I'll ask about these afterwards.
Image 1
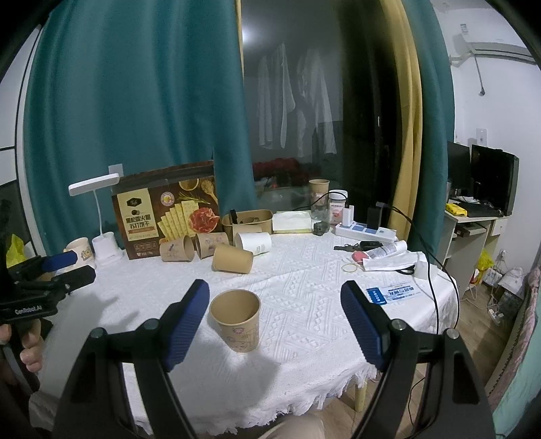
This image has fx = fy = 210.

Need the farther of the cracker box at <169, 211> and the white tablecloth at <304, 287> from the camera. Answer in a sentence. In this photo, of the cracker box at <169, 211> and the white tablecloth at <304, 287>, the more distant one is the cracker box.
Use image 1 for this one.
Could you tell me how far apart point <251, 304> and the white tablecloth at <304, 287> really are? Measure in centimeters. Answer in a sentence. The 3D distance between point <251, 304> and the white tablecloth at <304, 287> comes to 15.7cm.
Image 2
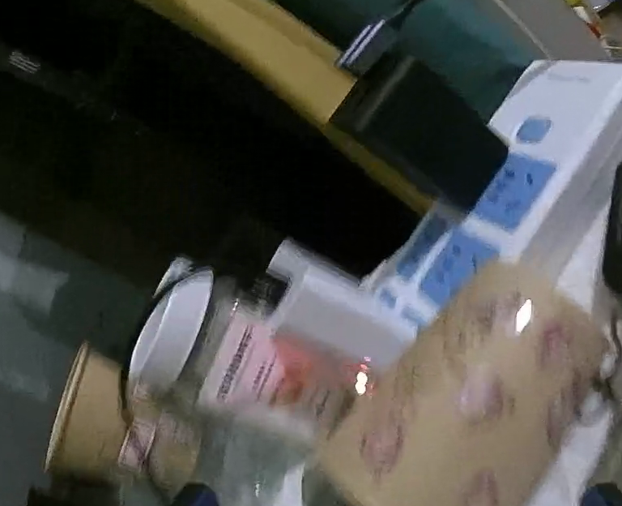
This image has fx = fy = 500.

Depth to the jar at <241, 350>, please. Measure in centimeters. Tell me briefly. Measured from the camera, the jar at <241, 350> is 24.4cm away.
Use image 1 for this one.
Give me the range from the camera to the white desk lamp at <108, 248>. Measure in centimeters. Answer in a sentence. In camera coordinates, the white desk lamp at <108, 248> has a depth of 52.5cm.
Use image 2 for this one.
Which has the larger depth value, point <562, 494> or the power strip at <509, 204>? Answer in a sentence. Looking at point <562, 494> and the power strip at <509, 204>, the one further back is the power strip at <509, 204>.
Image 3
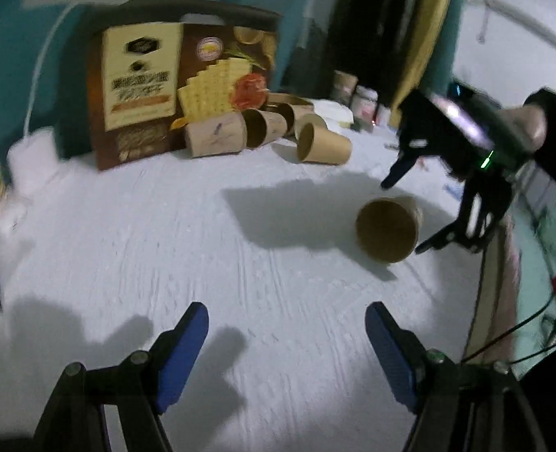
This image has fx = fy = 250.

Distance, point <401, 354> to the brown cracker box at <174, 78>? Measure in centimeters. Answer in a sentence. The distance of point <401, 354> from the brown cracker box at <174, 78> is about 39.9cm.
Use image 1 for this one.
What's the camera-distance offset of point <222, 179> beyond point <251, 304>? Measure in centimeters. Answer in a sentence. Compared with point <251, 304>, point <222, 179> is farther from the lens by 35.8cm.
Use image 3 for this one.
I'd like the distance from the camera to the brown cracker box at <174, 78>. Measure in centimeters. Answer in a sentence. The distance from the camera to the brown cracker box at <174, 78> is 30.2cm.
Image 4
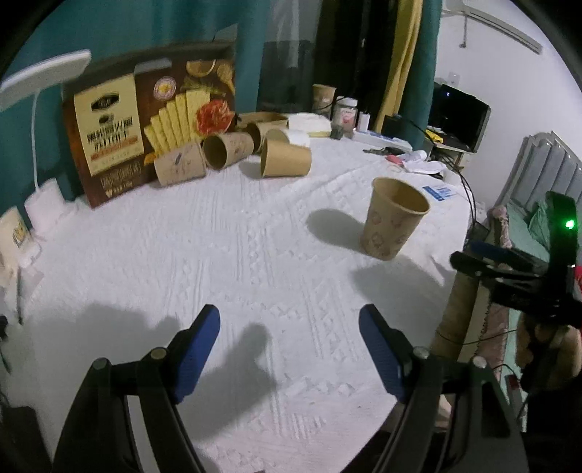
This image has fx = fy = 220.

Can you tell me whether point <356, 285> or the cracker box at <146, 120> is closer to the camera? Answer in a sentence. Of point <356, 285> and the cracker box at <146, 120>, the lower depth value goes to point <356, 285>.
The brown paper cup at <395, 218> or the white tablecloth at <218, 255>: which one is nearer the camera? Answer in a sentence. The nearer to the camera, of the brown paper cup at <395, 218> and the white tablecloth at <218, 255>, is the brown paper cup.
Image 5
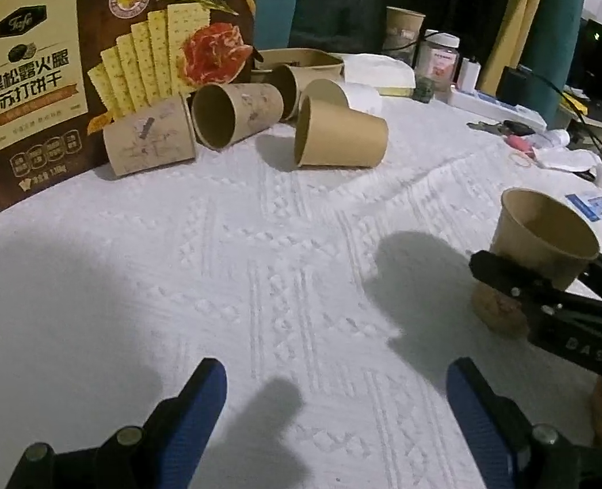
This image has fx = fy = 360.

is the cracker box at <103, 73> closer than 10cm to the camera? no
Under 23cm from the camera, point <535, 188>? no
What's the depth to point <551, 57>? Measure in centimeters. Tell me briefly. In camera coordinates, point <551, 57> has a depth of 75.2cm.
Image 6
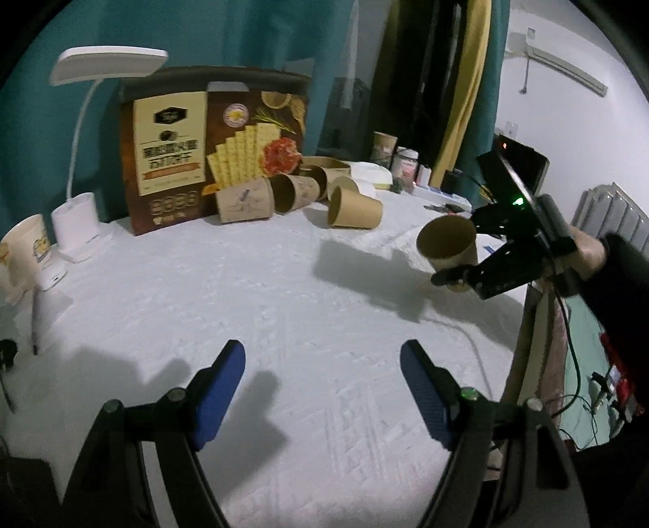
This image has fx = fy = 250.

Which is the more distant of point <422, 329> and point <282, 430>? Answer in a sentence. Out of point <422, 329> and point <282, 430>, the one further from the camera is point <422, 329>.
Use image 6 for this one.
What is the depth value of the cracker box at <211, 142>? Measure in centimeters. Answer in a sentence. The estimated depth of the cracker box at <211, 142> from the camera is 31.6cm.
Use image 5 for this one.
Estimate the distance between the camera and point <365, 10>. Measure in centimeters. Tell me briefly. The z-distance from the camera to point <365, 10> is 106.0cm.
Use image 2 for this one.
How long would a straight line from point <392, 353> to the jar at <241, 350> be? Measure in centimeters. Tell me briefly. Straight-line distance, point <392, 353> to the jar at <241, 350>: 7.8cm.
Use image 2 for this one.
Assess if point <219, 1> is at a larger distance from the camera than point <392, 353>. yes
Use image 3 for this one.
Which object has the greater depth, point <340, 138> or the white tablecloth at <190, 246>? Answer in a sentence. Ranking point <340, 138> and the white tablecloth at <190, 246> by depth, the farther comes out as point <340, 138>.
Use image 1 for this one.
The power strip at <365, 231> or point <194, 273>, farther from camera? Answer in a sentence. When the power strip at <365, 231> and point <194, 273> are compared by camera distance, the farther is the power strip at <365, 231>.
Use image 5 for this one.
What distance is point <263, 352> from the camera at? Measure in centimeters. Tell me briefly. The distance between the lens and point <263, 352> is 19.5cm.
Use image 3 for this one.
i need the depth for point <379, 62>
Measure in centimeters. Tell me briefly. The depth at point <379, 62> is 97.4cm.
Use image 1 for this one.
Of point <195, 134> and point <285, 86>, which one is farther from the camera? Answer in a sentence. Seen from the camera, of point <285, 86> and point <195, 134> the further one is point <285, 86>.
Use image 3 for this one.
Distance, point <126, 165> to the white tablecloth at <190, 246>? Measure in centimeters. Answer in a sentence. Going straight from point <126, 165> to the white tablecloth at <190, 246> covers 20.7cm.
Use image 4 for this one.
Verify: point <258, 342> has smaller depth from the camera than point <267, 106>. yes
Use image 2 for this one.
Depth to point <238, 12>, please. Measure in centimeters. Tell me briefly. Looking through the camera, point <238, 12> is about 59.0cm away.
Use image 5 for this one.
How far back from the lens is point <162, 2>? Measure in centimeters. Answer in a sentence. Relative to the camera, point <162, 2> sits at a depth of 26.5cm.
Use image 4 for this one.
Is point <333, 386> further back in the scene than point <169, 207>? no
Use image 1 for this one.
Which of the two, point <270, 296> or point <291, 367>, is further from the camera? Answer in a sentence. Of point <270, 296> and point <291, 367>, the one with the larger depth is point <270, 296>.
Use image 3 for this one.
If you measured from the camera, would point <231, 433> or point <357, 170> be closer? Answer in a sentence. From the camera's viewpoint, the closer of point <231, 433> and point <357, 170> is point <231, 433>.
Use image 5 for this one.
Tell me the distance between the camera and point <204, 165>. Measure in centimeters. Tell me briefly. The z-distance from the camera to point <204, 165> is 33.7cm.
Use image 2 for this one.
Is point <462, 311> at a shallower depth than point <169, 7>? yes
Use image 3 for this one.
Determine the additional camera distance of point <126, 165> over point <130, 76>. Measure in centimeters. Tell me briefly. The extra depth of point <126, 165> over point <130, 76> is 7.3cm.
